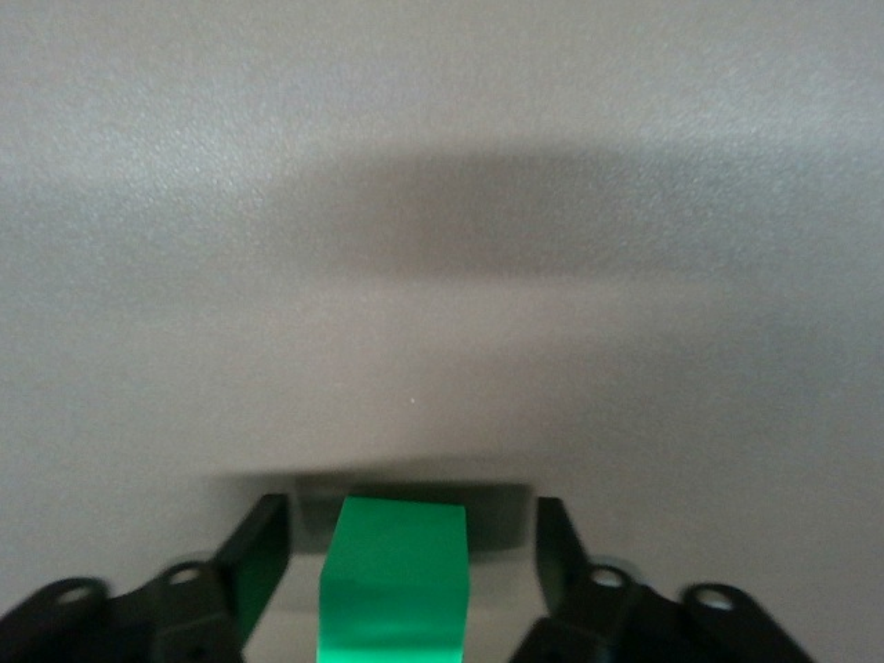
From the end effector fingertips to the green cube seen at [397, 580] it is 4 centimeters.
